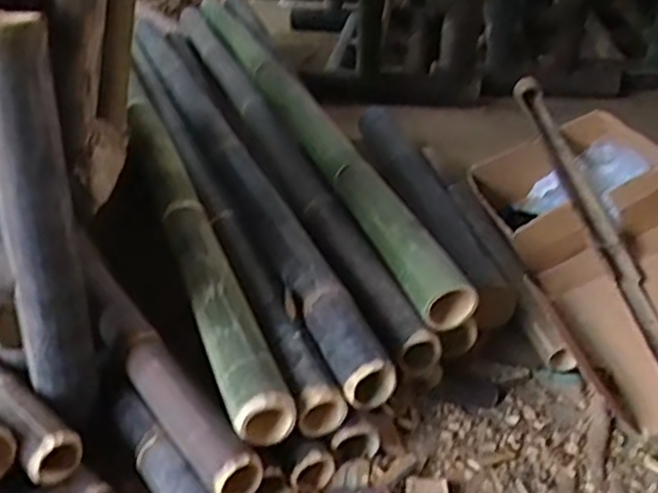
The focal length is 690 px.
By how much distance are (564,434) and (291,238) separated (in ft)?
1.46

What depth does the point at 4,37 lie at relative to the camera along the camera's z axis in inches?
24.91

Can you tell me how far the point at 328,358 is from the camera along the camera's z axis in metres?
0.81

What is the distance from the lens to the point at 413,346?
856mm

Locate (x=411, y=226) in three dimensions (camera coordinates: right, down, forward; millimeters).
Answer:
(115, -28, 969)

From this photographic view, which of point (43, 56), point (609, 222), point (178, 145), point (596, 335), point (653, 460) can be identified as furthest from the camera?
point (178, 145)

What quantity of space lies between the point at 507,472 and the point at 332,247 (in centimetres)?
39.8

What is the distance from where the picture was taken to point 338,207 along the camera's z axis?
1083 millimetres

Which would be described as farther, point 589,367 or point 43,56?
point 589,367

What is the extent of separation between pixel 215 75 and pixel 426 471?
1145 millimetres

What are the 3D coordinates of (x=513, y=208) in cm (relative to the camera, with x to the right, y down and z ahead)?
(33.9, -6.9, 128.4)

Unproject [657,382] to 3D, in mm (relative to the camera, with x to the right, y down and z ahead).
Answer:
(408, 169, 869)

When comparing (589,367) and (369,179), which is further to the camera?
(369,179)

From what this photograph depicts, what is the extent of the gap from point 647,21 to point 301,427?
1.49 m

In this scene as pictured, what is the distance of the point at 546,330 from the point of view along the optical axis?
932mm

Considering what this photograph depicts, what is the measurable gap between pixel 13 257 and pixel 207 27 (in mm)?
1238

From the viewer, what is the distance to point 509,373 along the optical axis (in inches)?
37.20

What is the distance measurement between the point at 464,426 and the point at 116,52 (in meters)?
0.87

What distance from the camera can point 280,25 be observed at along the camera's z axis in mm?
2149

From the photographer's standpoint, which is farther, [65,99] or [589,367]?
[65,99]

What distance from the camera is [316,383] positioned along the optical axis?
0.78 m

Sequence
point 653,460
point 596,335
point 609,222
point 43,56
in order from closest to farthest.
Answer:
point 43,56
point 653,460
point 596,335
point 609,222

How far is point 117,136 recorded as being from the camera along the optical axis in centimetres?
130.2
